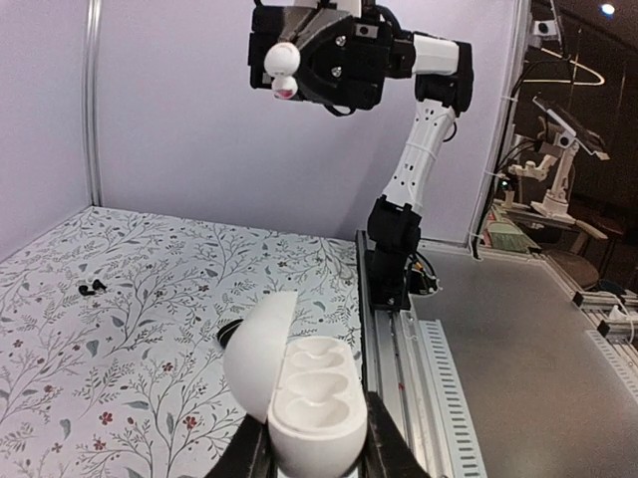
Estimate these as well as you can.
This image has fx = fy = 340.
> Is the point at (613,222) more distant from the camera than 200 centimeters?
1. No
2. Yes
2
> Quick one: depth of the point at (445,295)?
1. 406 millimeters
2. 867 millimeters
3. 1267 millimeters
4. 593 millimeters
4
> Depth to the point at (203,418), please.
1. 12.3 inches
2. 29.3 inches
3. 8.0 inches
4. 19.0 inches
1
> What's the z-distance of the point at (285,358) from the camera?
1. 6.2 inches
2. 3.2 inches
2
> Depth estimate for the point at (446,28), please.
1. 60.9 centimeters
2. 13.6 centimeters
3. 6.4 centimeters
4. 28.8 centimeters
1
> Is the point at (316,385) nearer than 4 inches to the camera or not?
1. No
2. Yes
2
